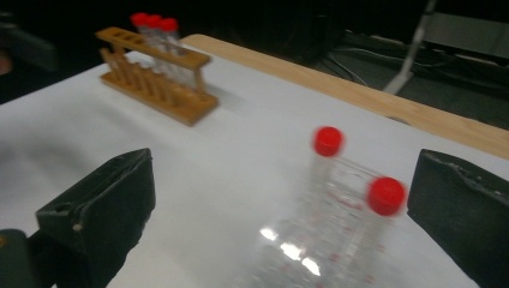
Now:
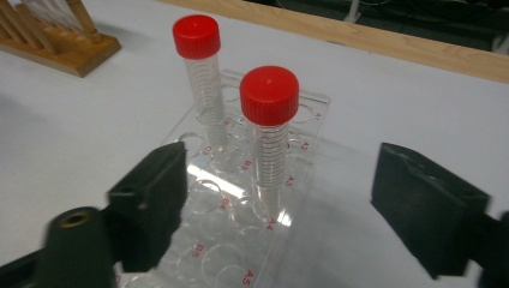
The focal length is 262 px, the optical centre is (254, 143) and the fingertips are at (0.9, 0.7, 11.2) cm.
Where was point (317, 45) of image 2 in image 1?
[382, 121]
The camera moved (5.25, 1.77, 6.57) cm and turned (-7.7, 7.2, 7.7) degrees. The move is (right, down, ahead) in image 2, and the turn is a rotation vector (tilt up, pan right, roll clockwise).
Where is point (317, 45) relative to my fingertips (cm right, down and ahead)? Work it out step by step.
Same point in image 1: (382, 121)
Lens distortion: small
Without the rotation = (382, 121) rotated by (7.7, -7.2, -7.7) degrees = (340, 73)
Disparity in y = 73 - 45 = 28 px
Pixels from centre = 73 - 143 = -70 px
Depth = (focal length · move down - pixels from centre · move ahead) / disparity = (262 · 1.77 - (-70) · 6.57) / 28 = (463.74 - (-459.9)) / 28 = 923.64 / 28 = 33.0 cm
Right of the camera ≈ 8.0 cm
Down from the camera ≈ -12.5 cm
From the fingertips = (right, down, depth) - fingertips = (8.0, -12.5, 33.0) - (0.9, 0.7, 11.2) = (7.1, -13.2, 21.8) cm
Would the fingertips close on that exact spot? no
